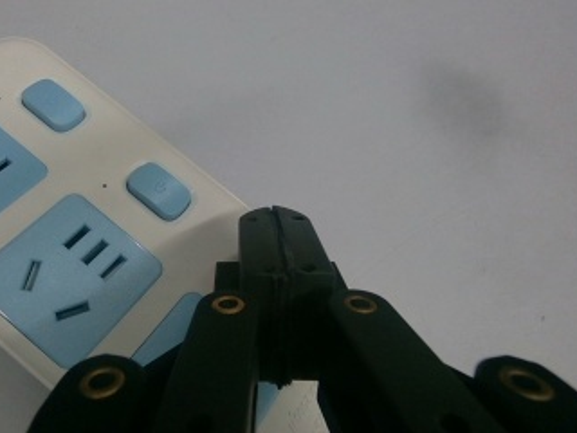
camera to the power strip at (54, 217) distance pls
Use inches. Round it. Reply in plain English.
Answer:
In camera coordinates, the power strip at (54, 217) has a depth of 4 inches.
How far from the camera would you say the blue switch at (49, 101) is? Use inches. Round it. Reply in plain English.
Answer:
The z-distance from the camera to the blue switch at (49, 101) is 5 inches.
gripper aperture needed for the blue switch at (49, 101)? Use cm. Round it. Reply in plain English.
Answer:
The blue switch at (49, 101) measures 1 centimetre across.
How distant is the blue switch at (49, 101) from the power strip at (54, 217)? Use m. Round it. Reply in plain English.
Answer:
The power strip at (54, 217) and the blue switch at (49, 101) sit about 0.04 metres from each other.
